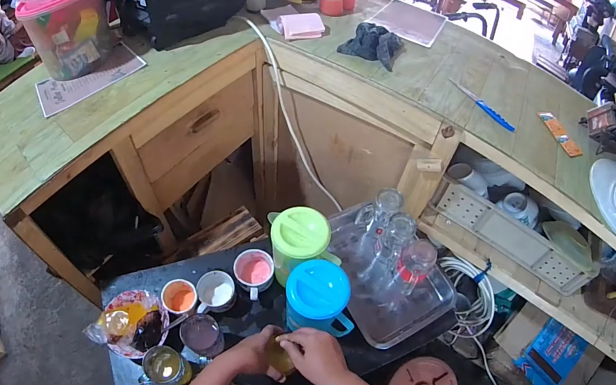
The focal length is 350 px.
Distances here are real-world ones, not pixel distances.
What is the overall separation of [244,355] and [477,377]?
148.2 cm

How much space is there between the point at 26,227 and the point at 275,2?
1048 mm

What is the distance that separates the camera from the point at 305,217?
64.2cm

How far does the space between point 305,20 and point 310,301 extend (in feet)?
2.39

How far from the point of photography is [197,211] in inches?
44.48

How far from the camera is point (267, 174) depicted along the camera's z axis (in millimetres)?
1337

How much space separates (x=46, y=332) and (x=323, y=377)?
1.66m

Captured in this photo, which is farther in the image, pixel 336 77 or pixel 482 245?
pixel 482 245

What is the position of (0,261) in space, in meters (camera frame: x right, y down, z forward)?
(-1.892, 0.485, 1.499)

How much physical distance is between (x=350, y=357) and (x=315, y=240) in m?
0.31

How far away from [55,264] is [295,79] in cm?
78.8

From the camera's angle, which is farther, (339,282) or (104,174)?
(104,174)

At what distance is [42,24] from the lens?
58.6 cm

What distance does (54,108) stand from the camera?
0.67 m

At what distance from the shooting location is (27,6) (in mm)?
590

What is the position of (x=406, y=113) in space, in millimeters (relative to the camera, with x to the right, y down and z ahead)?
(235, -180, 775)

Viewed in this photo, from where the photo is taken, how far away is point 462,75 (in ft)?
2.77

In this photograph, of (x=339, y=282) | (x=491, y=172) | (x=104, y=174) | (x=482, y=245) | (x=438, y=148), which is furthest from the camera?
(x=491, y=172)

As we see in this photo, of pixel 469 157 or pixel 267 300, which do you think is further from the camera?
pixel 469 157

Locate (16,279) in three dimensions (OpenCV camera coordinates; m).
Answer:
(-1.674, 0.559, 1.448)

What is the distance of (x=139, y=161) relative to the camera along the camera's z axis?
29.59 inches

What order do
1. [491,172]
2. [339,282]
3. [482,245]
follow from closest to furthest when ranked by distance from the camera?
[339,282] → [482,245] → [491,172]

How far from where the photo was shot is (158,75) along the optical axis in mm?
751
